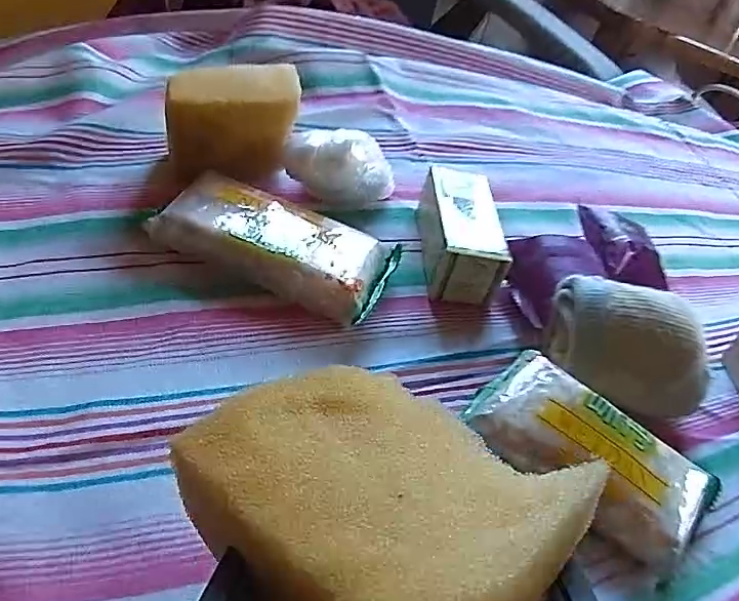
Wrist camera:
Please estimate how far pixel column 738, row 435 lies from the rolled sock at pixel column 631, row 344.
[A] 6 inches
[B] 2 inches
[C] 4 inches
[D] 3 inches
C
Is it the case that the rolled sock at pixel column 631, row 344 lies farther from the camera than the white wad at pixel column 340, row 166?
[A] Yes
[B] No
B
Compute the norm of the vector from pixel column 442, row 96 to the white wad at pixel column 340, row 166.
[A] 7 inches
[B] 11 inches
A
